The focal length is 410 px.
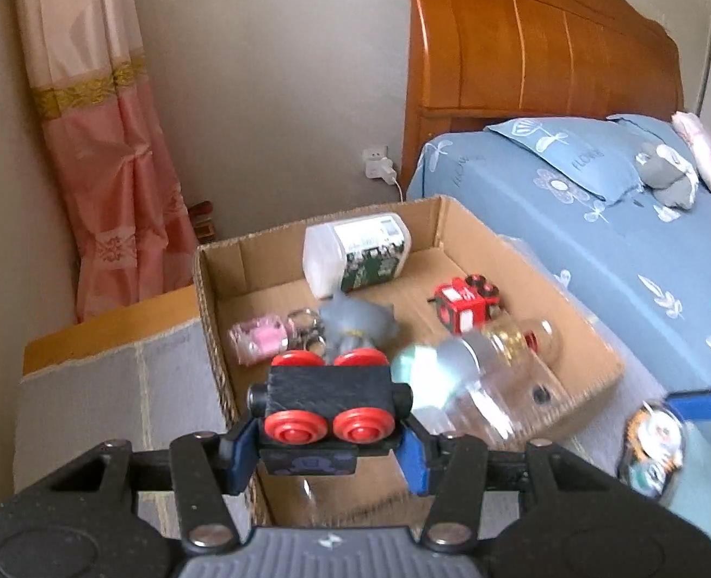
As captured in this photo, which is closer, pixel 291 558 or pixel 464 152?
pixel 291 558

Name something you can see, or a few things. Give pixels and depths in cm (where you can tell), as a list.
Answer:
- cardboard box (211, 301)
- curtain (112, 162): 63.6 cm

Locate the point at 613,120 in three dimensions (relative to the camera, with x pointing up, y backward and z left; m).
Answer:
(0.678, -1.256, -1.017)

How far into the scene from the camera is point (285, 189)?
3.961 ft

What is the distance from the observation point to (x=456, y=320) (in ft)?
1.016

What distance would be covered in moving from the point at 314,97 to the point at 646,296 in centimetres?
95.8

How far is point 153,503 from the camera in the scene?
22.1 centimetres

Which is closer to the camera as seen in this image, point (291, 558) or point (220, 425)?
point (291, 558)

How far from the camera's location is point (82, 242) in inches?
27.56

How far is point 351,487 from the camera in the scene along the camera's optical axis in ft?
0.761

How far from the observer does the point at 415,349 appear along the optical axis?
285 mm

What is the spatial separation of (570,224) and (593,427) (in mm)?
583

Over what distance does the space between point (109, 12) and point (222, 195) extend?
0.689 metres

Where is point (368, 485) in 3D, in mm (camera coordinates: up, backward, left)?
(-123, -233, -9)

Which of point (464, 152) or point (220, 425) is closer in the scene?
point (220, 425)

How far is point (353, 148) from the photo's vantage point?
121.6 centimetres

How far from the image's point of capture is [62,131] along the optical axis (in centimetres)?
53.7

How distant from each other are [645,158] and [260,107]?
1.076 m
